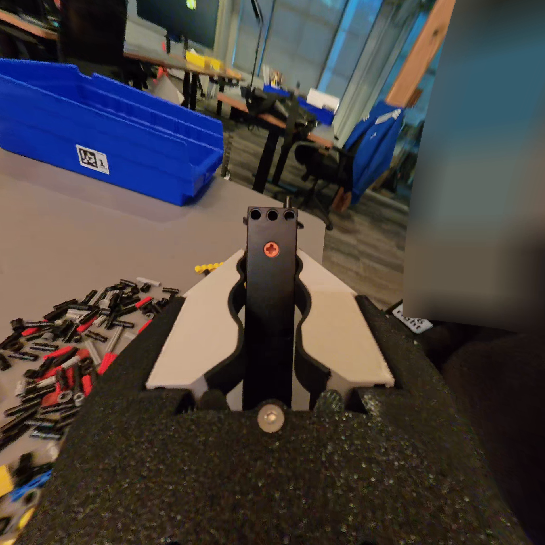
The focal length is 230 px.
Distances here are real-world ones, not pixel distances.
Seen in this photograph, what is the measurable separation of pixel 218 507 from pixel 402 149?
6074 mm

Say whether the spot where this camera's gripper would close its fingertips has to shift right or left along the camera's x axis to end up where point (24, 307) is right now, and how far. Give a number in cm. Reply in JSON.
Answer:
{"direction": "left", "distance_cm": 20.6}

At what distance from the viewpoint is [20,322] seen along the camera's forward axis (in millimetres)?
175

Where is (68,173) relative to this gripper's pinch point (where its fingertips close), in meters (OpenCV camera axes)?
(-0.310, -0.137, 0.195)

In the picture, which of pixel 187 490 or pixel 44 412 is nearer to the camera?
pixel 187 490

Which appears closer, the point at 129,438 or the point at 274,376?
the point at 129,438

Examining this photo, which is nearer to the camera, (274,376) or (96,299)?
(274,376)

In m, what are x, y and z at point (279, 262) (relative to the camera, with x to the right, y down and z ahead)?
(0.003, -0.005, 0.110)

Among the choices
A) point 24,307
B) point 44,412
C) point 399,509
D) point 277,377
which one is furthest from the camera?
point 24,307

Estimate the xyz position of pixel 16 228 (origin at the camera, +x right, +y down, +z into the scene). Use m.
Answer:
(-0.274, -0.047, 0.244)

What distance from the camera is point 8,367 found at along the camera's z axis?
15.6 centimetres

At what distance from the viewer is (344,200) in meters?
2.638

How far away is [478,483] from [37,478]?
201 millimetres

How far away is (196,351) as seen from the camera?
0.235 feet

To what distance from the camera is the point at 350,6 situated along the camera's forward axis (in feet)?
15.551

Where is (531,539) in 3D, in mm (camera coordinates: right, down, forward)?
(172, 177, 152)

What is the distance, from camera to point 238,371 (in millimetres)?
73

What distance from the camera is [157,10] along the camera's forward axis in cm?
405.3

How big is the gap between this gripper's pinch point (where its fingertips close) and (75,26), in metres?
2.088

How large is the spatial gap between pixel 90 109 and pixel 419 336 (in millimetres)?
503

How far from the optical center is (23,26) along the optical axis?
4.319 feet

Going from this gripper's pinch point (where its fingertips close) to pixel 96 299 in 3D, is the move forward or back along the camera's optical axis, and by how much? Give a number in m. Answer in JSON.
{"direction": "forward", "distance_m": 0.059}

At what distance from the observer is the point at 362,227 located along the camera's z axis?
2.682m

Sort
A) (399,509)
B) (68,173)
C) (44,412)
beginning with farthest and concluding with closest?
(68,173) > (44,412) > (399,509)

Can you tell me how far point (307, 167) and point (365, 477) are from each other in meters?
2.254

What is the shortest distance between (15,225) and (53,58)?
2.061 m

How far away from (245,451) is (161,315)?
5.6 cm
